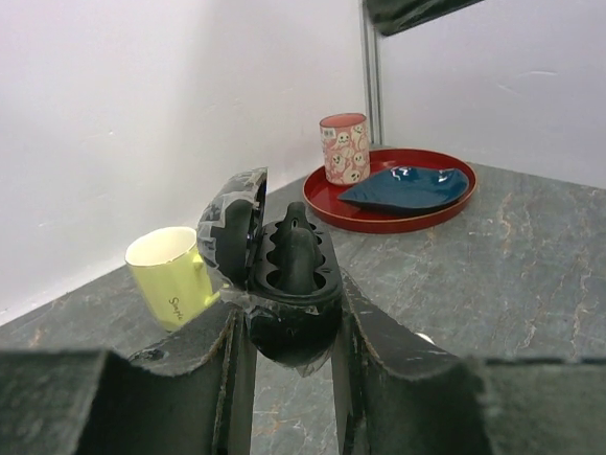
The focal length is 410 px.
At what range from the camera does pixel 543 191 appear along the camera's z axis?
0.67 meters

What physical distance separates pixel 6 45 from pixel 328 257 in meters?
0.59

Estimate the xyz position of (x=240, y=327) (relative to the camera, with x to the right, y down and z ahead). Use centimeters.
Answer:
(-1.5, 2.4, 9.7)

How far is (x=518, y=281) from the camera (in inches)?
19.38

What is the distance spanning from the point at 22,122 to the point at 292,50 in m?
0.48

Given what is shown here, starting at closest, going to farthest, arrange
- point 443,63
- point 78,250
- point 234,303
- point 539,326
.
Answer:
point 234,303, point 539,326, point 78,250, point 443,63

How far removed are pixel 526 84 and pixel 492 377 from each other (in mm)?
814

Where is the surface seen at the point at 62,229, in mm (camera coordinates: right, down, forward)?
(-365, 3, 615)

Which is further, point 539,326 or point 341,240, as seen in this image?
point 341,240

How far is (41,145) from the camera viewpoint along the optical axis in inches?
22.26

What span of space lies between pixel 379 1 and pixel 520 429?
94 mm

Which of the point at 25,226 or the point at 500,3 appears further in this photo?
the point at 500,3

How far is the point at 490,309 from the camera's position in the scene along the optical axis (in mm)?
461

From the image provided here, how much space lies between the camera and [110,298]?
0.58m

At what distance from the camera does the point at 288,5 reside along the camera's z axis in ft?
2.49

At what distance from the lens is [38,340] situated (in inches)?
20.75

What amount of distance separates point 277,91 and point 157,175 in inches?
11.31

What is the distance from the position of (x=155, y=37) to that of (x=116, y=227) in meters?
0.31

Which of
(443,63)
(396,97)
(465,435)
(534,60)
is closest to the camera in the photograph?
(465,435)

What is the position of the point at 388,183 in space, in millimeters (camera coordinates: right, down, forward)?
(147, -76, 708)

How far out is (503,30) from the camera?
703 millimetres

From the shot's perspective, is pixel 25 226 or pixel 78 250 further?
pixel 78 250

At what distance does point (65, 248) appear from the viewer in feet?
2.05
